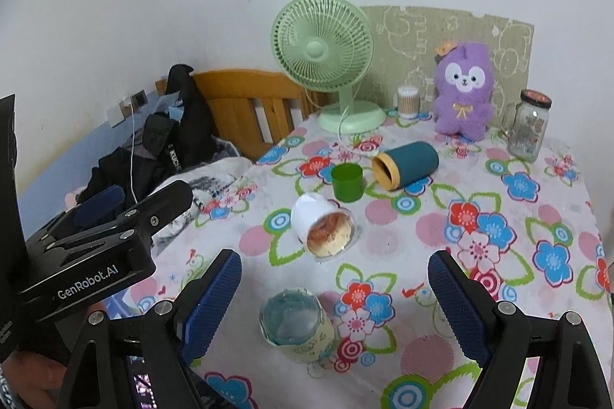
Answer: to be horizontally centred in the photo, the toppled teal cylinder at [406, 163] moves left.
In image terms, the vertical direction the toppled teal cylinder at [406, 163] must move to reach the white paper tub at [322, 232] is down.
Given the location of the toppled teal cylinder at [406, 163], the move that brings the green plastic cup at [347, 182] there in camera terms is 9.7 centimeters to the right, 3.0 centimeters up and 1.2 centimeters forward.
